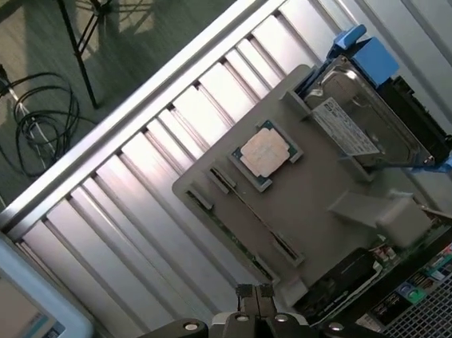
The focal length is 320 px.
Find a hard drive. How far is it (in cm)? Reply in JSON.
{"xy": [380, 125], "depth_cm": 22.4}
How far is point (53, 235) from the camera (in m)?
0.37
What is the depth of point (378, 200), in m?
0.26
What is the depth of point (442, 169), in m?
0.21
